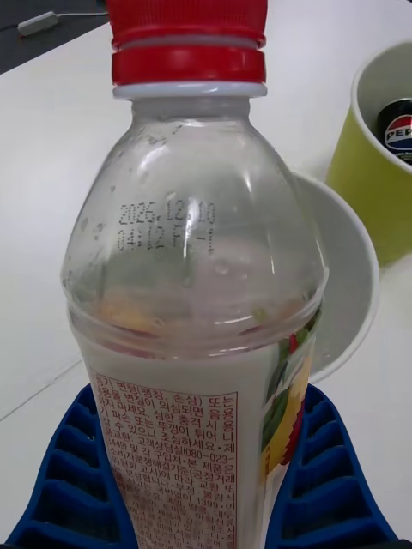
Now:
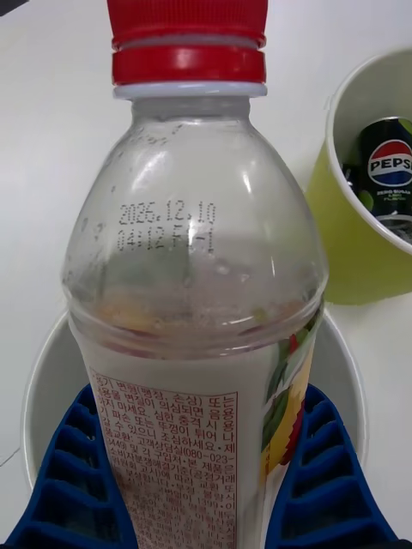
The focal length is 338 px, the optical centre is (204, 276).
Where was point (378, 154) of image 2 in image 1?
[394, 126]
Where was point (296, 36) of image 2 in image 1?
[327, 52]
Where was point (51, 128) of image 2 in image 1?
[120, 114]
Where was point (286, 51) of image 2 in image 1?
[317, 63]
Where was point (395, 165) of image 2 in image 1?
[406, 133]
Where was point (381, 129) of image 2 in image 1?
[396, 108]
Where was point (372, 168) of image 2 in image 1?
[387, 137]
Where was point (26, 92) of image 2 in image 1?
[101, 87]
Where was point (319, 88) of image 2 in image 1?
[345, 93]
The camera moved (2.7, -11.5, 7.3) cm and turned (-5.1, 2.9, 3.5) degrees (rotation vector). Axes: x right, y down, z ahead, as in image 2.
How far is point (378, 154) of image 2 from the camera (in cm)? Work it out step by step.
In image 1: (394, 126)
Lens distortion: small
Without the rotation = (394, 126) rotated by (5.1, -2.9, -3.5) degrees = (370, 82)
Parallax in y = 82 - 154 = -72 px
Pixels from centre = 82 - 276 = -194 px
Depth = (focal length * move down - pixels from centre * move ahead) / parallax = (338 * (-11.5) - (-194) * 7.3) / (-72) = (-3887 - (-1416.2)) / (-72) = -2470.8 / (-72) = 34.3 cm
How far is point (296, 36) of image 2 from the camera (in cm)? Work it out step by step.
In image 1: (327, 52)
Lens distortion: small
Without the rotation = (327, 52) rotated by (5.1, -2.9, -3.5) degrees = (300, 3)
Parallax in y = 3 - 36 = -33 px
Pixels from centre = 3 - 276 = -273 px
Depth = (focal length * move down - pixels from centre * move ahead) / parallax = (338 * (-11.5) - (-273) * 7.3) / (-33) = (-3887 - (-1992.9)) / (-33) = -1894.1 / (-33) = 57.4 cm
